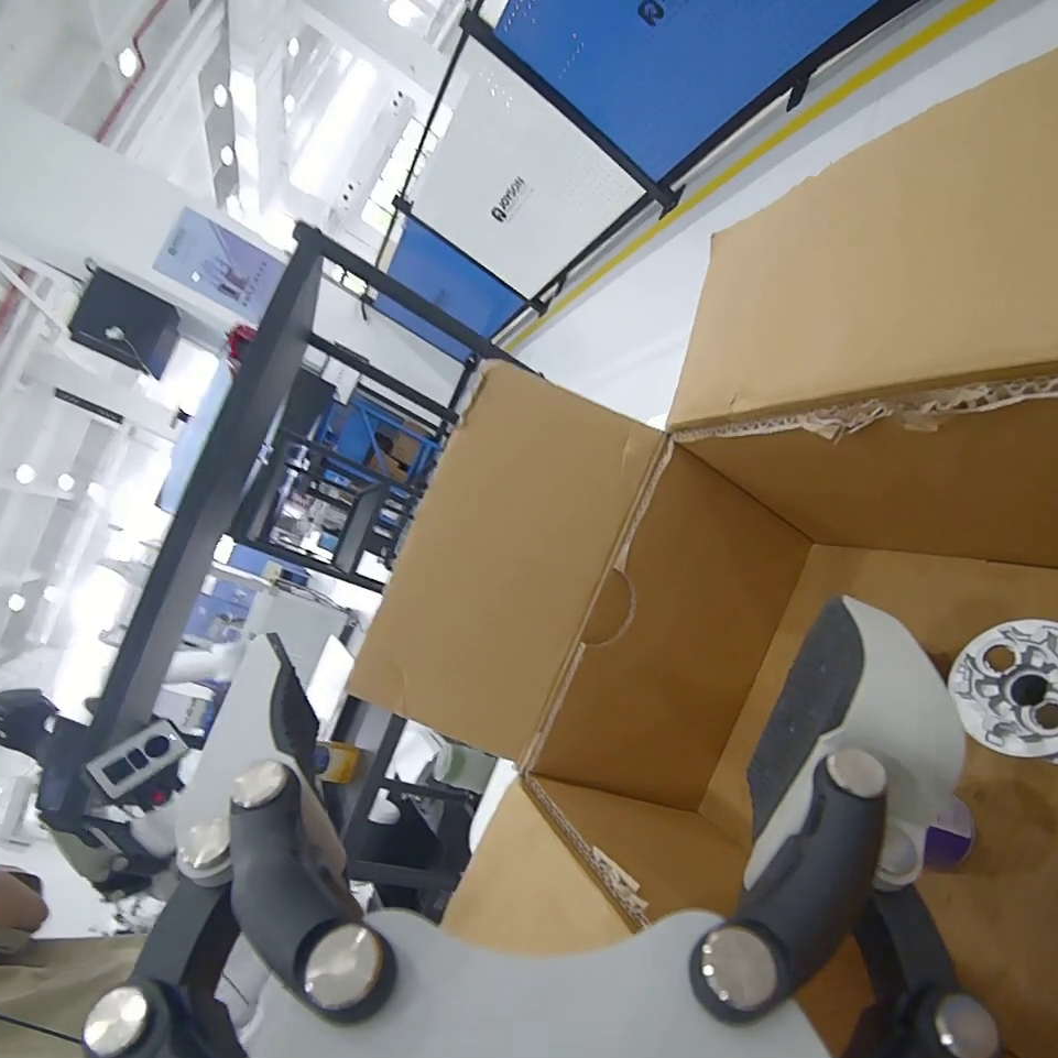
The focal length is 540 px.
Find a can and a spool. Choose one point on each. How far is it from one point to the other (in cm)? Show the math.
Can: at (952, 837), depth ≈ 24.4 cm
Spool: at (1035, 694), depth ≈ 20.7 cm
Offset in the image plane ≈ 7.6 cm
Depth offset = 24.4 − 20.7 = 3.7 cm
Total distance = √(offset in the image plane² + depth offset²) = √(7.6² + 3.7²) = 8.5 cm
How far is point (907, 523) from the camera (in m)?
0.29
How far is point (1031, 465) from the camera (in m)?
0.19
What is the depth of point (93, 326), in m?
2.67
